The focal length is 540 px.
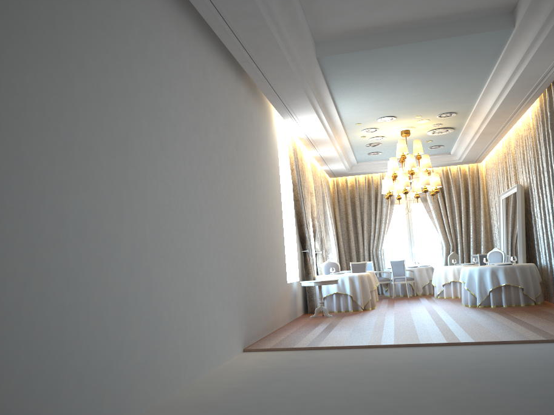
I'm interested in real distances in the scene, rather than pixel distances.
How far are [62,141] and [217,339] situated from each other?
11.6 ft

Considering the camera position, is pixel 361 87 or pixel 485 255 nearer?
pixel 361 87

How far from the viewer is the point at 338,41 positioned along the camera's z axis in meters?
8.41

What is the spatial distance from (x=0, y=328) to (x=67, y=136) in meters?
1.41

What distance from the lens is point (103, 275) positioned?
13.3 feet

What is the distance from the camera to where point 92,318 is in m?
3.85

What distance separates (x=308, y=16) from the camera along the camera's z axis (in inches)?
297

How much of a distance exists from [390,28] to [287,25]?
1.92 metres

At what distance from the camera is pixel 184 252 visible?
223 inches

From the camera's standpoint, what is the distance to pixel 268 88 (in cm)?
894

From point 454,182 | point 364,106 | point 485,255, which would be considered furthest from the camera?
point 454,182

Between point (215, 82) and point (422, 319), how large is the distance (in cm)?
563

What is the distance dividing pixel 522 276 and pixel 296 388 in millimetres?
7896

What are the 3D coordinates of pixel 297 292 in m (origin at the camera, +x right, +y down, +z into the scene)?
(0.46, 1.87, 11.93)

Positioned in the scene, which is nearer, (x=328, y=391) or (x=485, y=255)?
(x=328, y=391)

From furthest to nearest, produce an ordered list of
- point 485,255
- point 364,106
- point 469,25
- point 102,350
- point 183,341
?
point 485,255
point 364,106
point 469,25
point 183,341
point 102,350

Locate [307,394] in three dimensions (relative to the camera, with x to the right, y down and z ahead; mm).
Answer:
(269, 1646, 4747)

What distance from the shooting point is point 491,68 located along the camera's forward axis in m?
9.51

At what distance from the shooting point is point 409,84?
10083mm

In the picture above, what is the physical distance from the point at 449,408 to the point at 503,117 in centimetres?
941

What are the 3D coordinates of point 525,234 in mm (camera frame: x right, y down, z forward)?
(5574, 607, 12220)

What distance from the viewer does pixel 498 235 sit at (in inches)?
648

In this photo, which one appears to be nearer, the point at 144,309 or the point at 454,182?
the point at 144,309
